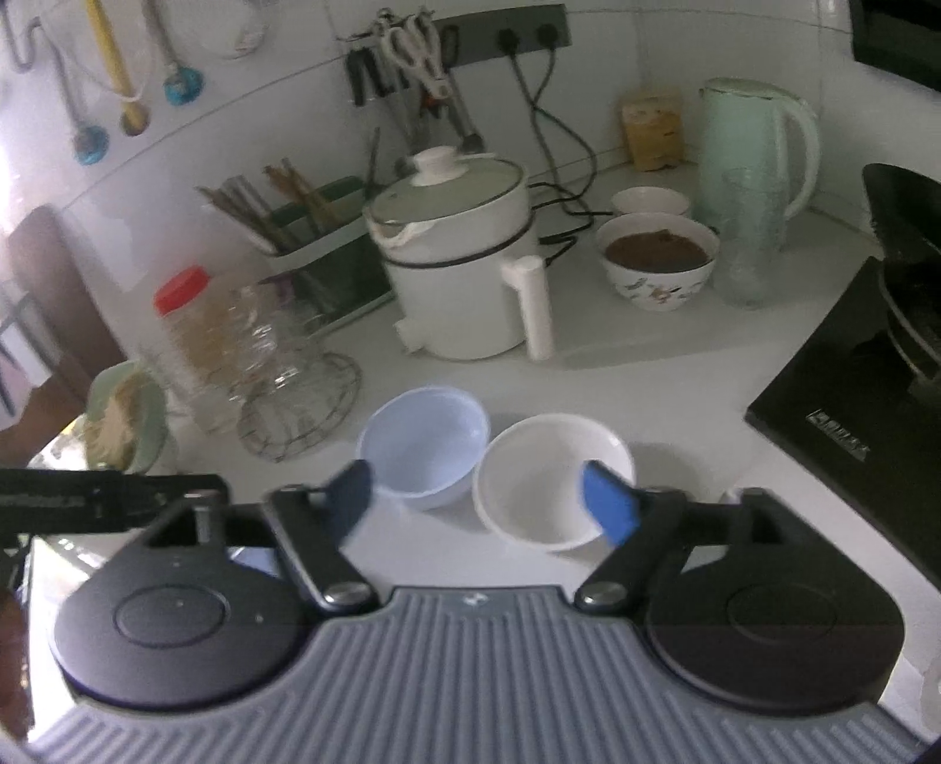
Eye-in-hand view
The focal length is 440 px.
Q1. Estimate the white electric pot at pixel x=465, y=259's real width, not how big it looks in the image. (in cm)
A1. ~15.5 centimeters.

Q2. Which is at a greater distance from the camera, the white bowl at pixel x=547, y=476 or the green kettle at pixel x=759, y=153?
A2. The green kettle.

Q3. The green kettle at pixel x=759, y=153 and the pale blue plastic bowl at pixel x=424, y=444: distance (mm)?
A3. ~546 millimeters.

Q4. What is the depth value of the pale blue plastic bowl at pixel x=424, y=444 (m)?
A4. ~0.415 meters.

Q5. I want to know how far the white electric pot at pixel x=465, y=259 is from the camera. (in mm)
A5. ~393 millimeters.

